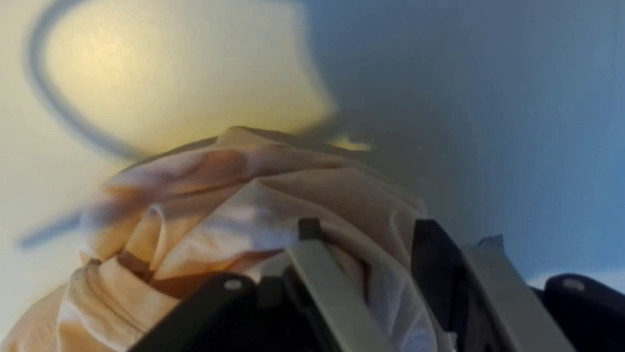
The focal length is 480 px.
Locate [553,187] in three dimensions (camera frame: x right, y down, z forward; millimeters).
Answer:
(123, 6, 254)

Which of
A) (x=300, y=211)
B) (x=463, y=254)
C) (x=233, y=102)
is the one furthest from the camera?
(x=233, y=102)

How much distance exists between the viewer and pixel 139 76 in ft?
0.69

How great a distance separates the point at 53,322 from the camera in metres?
0.23

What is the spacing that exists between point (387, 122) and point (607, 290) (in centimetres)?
12.7

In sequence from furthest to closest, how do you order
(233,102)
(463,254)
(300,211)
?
(233,102)
(300,211)
(463,254)

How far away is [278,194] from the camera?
0.620ft

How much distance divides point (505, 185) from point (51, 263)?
0.765 ft

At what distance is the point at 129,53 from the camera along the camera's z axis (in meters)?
0.20

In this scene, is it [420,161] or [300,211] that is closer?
[300,211]

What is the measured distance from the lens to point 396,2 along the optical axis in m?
0.21

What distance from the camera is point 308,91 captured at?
222 mm

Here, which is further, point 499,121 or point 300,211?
point 499,121

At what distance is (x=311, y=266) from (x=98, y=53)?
0.467ft

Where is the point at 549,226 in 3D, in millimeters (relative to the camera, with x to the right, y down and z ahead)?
(125, 27, 262)

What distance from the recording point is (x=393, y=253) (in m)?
0.19

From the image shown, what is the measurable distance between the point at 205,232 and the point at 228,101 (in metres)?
0.07

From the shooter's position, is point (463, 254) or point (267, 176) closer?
point (463, 254)

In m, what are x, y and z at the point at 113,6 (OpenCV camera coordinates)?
(-0.084, -0.072, 0.198)

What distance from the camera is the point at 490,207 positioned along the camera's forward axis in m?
0.25

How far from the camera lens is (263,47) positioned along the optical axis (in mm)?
213

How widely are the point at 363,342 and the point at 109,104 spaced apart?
6.71 inches

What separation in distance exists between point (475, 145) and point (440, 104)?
0.03 meters
